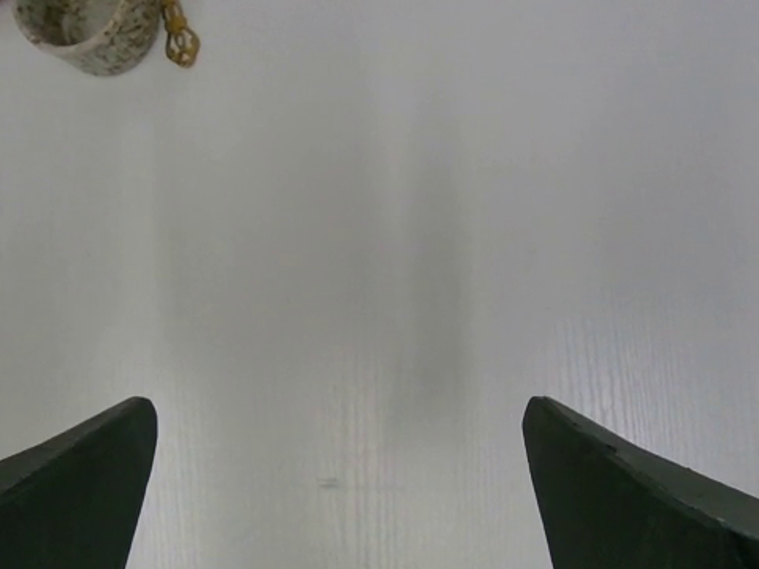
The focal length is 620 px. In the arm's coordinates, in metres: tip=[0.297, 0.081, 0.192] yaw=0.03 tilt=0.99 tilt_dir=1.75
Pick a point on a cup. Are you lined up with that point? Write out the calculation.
Cup: at (87, 8)
Going straight down, the gripper lands at: (413, 394)
Error right in the picture ≈ -0.190 m
Error up in the picture ≈ 0.225 m
Picture right, in the arm's axes = (cos(yaw), sin(yaw)) = (cos(0.03), sin(0.03)) = (1.000, 0.030)
Picture up, in the arm's axes = (-sin(yaw), cos(yaw)) = (-0.030, 1.000)
Move = error right × picture right + error up × picture up = -0.190 × (1.000, 0.030) + 0.225 × (-0.030, 1.000) = (-0.197, 0.219) m
New position = tip + move = (0.297, 0.081) + (-0.197, 0.219) = (0.100, 0.300) m
Length of the move = √((-0.197)² + 0.219²) = 0.295 m
Lined up (within 0.02 m)? 0.295 ≥ 0.02, so no
